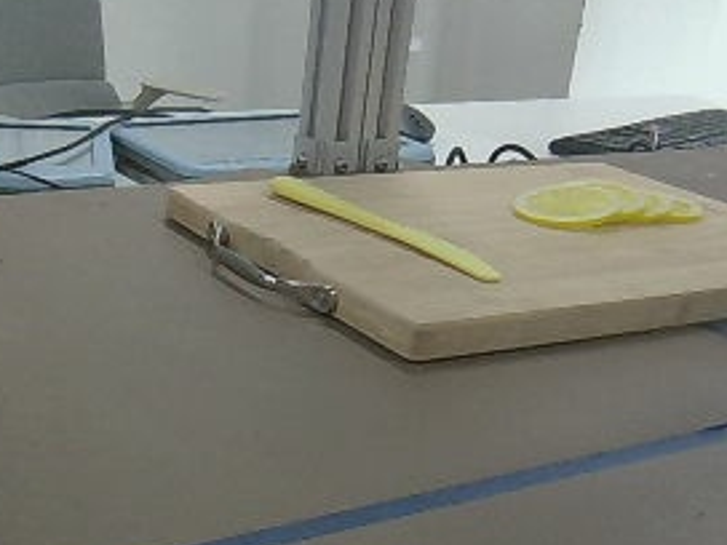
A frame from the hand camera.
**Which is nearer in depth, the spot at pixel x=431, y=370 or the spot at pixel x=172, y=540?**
spot at pixel x=172, y=540

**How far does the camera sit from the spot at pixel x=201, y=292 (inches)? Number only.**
23.2

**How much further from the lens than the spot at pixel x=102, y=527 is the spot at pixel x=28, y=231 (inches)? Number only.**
11.4

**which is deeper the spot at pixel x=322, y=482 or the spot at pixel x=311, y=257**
spot at pixel x=311, y=257

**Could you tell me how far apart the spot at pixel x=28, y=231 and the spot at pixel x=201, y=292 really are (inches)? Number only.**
4.9

